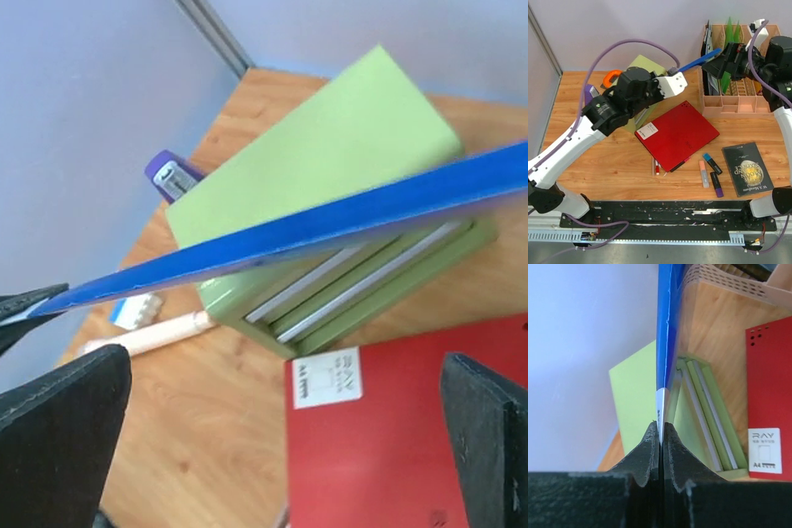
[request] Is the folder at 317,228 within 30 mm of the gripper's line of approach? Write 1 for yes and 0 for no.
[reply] 1
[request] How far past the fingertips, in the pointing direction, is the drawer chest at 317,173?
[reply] around 321 mm
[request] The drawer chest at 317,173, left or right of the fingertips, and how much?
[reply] right: 17 mm
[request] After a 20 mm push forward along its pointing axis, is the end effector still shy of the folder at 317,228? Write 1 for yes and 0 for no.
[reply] 1
